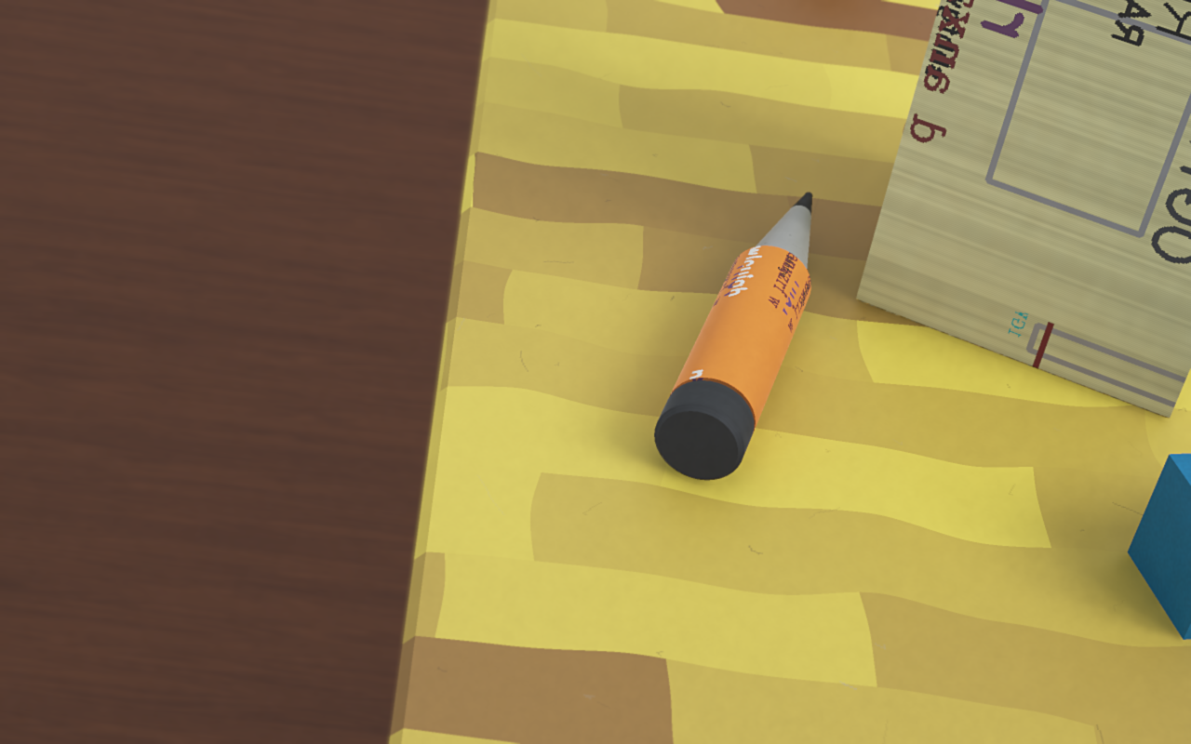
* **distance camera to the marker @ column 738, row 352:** 15.1 in
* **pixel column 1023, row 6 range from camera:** 15.1 in
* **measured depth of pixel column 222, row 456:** 67.2 in
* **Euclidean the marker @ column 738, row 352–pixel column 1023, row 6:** 3.4 in
